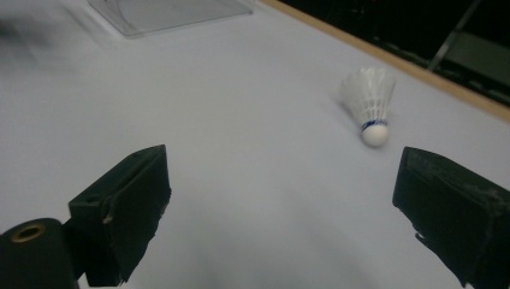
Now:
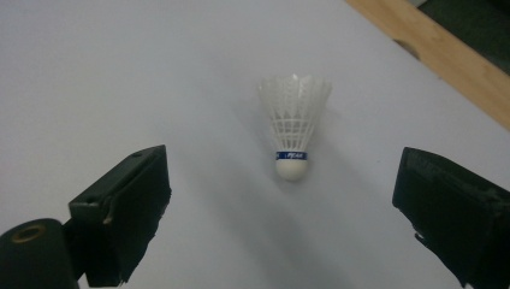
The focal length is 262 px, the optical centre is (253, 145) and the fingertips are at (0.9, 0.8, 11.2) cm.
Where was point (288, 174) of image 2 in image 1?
[374, 140]
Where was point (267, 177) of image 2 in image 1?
[355, 146]
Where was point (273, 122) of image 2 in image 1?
[358, 103]
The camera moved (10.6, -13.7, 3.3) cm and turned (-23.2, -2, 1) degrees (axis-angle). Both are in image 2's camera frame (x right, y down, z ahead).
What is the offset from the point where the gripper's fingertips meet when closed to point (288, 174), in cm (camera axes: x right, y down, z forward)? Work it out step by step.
Match in image 1: (374, 140)
Lens distortion: small
With the camera's turn undone = (374, 140) rotated by (23.2, 2, -1) degrees = (397, 23)
Parallax in y = 23 − 174 = -151 px
Pixels from centre = 23 − 145 = -122 px
Depth = (focal length × move down − pixels from centre × move ahead) / parallax = (262 × (-13.7) − (-122) × 3.3) / (-151) = (-3589.4 − (-402.6)) / (-151) = -3186.8 / (-151) = 21.1 cm
Right of the camera = (x − centre x) × depth / focal length = (288 − 253) × 21.1 / 262 = 2.8 cm
Down from the camera = (y − centre y) × depth / focal length = (174 − 145) × 21.1 / 262 = 2.3 cm
Offset = (right, down, depth) − fingertips = (2.8, 2.3, 21.1) − (0.9, 0.8, 11.2) = (1.9, 1.5, 9.9) cm
Between the fingers? no
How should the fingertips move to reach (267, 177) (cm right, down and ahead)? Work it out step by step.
Match in image 1: (355, 146)
Lens distortion: small
With the camera's turn undone = (355, 146) rotated by (23.2, 2, -1) degrees = (374, 31)
Parallax in y = 31 − 177 = -146 px
Pixels from centre = 31 − 145 = -114 px
Depth = (focal length × move down − pixels from centre × move ahead) / parallax = (262 × (-13.7) − (-114) × 3.3) / (-146) = (-3589.4 − (-376.2)) / (-146) = -3213.2 / (-146) = 22.0 cm
Right of the camera = (x − centre x) × depth / focal length = (267 − 253) × 22.0 / 262 = 1.2 cm
Down from the camera = (y − centre y) × depth / focal length = (177 − 145) × 22.0 / 262 = 2.7 cm
Offset = (right, down, depth) − fingertips = (1.2, 2.7, 22.0) − (0.9, 0.8, 11.2) = (0.3, 1.9, 10.8) cm
Between the fingers? no
